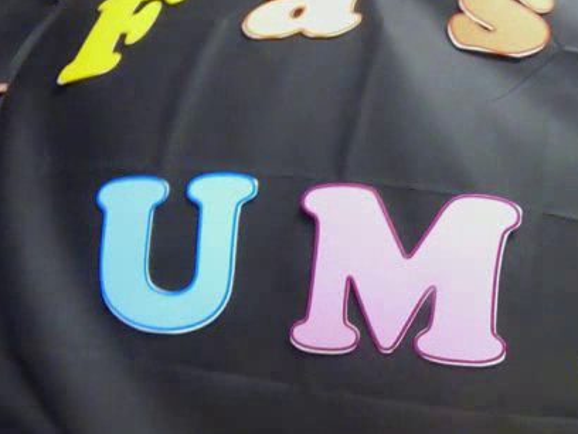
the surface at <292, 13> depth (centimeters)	86.3
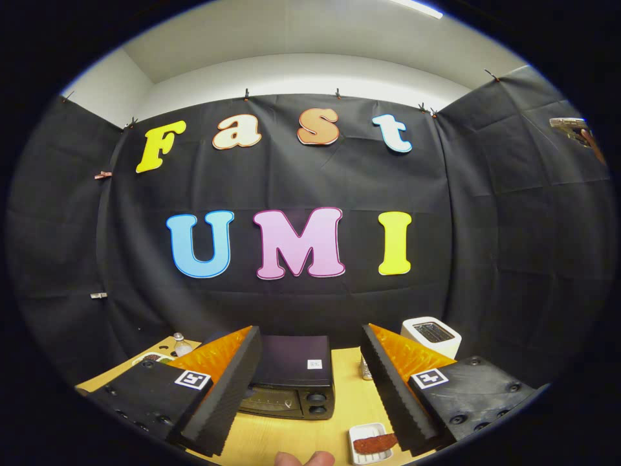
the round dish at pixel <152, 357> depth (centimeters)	48.0
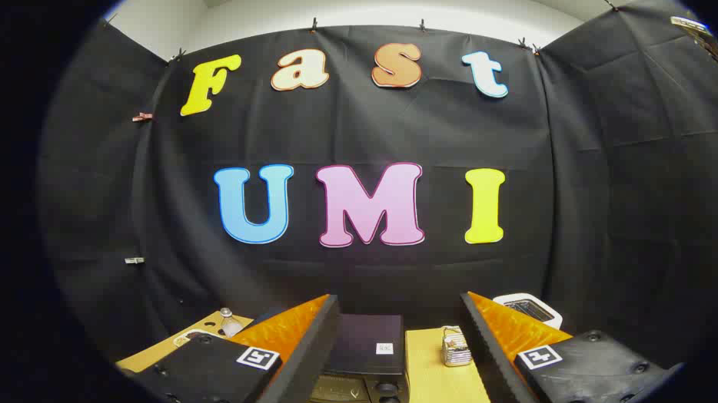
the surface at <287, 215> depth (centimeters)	83.4
